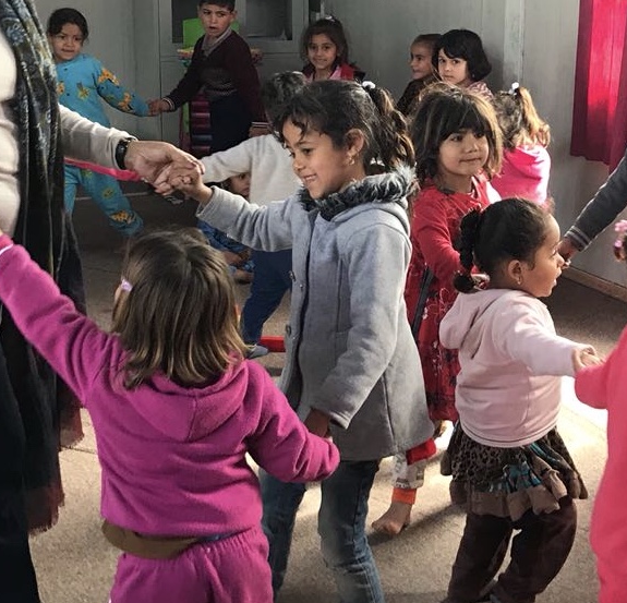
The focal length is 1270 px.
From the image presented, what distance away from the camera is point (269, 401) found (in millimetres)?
1870

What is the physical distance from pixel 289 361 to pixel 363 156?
0.38 metres

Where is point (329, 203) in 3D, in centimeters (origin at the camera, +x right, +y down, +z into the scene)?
(3, -17, 216)

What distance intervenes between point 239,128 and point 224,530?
13.2 ft

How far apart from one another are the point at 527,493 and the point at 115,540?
908 mm

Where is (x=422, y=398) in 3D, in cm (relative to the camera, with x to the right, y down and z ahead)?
(20, 18, 235)

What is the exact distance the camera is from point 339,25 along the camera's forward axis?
5626 mm

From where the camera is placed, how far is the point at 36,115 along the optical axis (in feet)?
6.86

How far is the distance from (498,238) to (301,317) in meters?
0.39

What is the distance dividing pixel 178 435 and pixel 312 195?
0.61 m

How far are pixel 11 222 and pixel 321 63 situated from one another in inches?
144

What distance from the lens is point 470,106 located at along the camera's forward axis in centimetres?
285

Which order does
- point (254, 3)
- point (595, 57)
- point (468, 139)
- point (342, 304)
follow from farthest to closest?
point (254, 3), point (595, 57), point (468, 139), point (342, 304)

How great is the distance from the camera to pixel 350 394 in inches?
82.7

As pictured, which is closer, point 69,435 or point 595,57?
point 69,435

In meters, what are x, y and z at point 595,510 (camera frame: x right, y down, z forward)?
(0.42, 0.31, 1.89)

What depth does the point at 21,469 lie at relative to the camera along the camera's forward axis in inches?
86.0

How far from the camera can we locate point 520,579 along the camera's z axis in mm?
2571

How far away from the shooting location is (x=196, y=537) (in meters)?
1.85

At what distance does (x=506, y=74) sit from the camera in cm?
559

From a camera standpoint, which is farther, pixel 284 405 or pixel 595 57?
pixel 595 57

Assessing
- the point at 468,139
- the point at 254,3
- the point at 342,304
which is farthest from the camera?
the point at 254,3

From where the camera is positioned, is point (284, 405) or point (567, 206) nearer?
point (284, 405)
